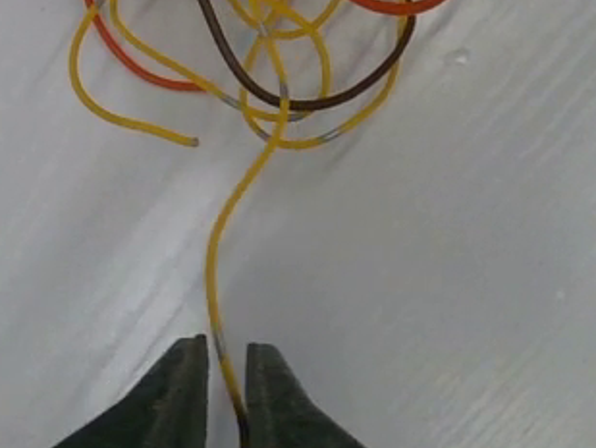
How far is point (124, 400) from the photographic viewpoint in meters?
0.106

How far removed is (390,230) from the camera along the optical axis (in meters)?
0.165

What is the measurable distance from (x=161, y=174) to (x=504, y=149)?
7.4 centimetres

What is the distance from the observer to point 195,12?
0.541 ft

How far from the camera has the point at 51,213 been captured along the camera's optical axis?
0.167 meters

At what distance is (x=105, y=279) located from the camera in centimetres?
16.8

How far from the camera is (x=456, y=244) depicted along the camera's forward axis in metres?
0.165

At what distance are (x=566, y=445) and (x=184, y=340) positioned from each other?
88mm

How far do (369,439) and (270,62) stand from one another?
85 millimetres

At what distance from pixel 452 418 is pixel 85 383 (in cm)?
8.3

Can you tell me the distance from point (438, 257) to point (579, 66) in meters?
0.049

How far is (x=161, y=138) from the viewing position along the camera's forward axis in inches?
6.53

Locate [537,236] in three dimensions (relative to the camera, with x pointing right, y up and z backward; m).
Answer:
(0.051, -0.003, -0.164)

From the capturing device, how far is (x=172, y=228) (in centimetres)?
16.7

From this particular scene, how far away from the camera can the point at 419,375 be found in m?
0.166

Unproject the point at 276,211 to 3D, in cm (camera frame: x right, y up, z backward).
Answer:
(-0.5, 0.3, -16.6)

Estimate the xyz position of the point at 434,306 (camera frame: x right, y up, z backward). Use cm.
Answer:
(3.0, -1.8, -16.5)

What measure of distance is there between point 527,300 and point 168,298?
0.257ft
